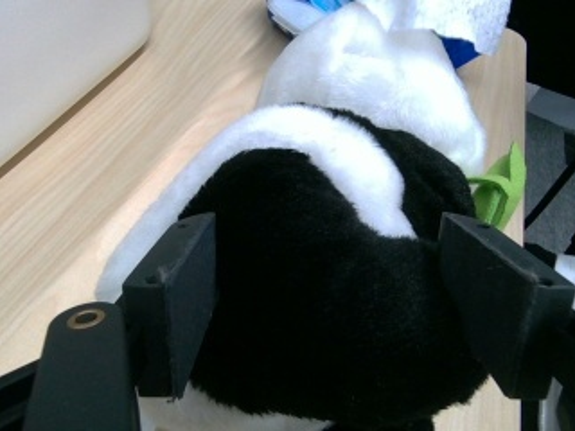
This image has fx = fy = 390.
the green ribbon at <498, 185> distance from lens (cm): 13.6
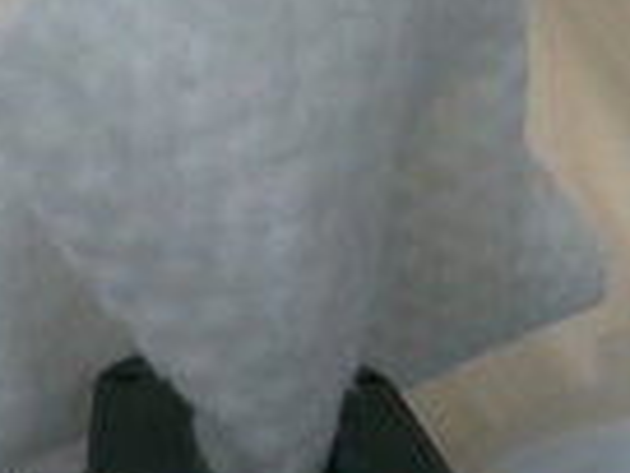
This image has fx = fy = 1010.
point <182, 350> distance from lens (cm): 8.4
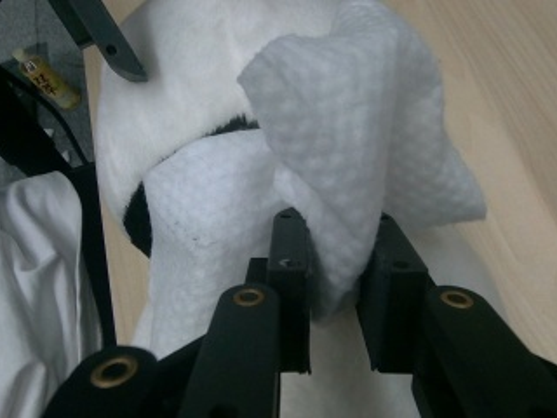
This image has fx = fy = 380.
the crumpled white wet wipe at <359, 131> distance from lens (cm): 7.7
